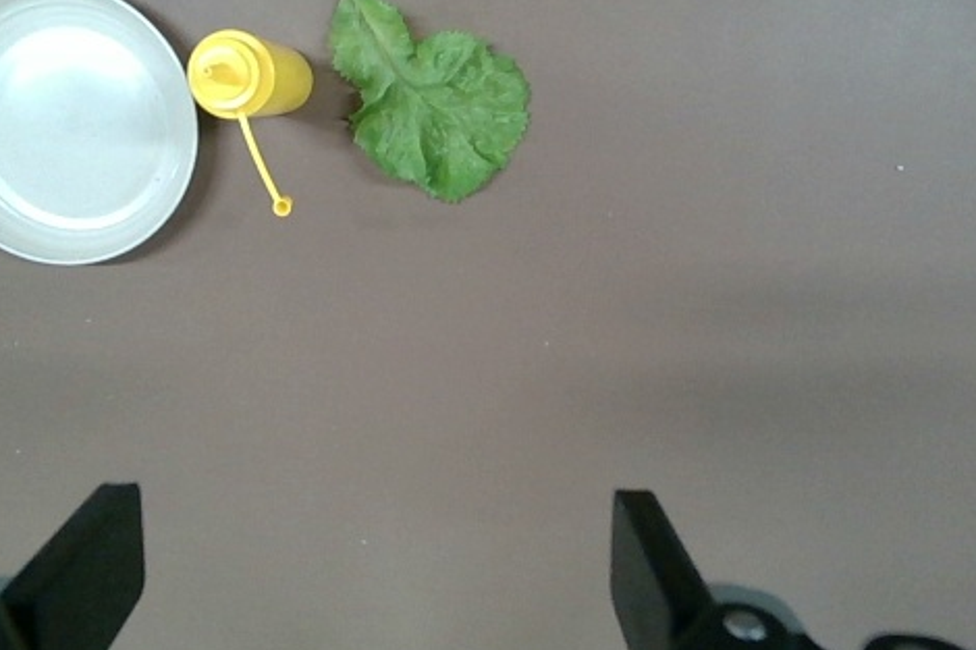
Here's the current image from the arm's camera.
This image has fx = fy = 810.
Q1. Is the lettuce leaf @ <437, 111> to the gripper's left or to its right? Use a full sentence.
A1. With the gripper as reference, the lettuce leaf @ <437, 111> sits to the right.

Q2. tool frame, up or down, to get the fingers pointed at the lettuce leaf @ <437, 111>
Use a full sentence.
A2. To aim directly at the lettuce leaf @ <437, 111>, the end effector must shift, in its own frame, up.

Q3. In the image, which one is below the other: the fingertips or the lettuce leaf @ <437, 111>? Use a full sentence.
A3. The fingertips appear below the lettuce leaf @ <437, 111> in the image.

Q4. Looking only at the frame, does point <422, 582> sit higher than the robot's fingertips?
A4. No.

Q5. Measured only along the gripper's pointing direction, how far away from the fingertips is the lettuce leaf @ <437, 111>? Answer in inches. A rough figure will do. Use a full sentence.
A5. The approach-axis offset between the TCP and the lettuce leaf @ <437, 111> is 16 inches.

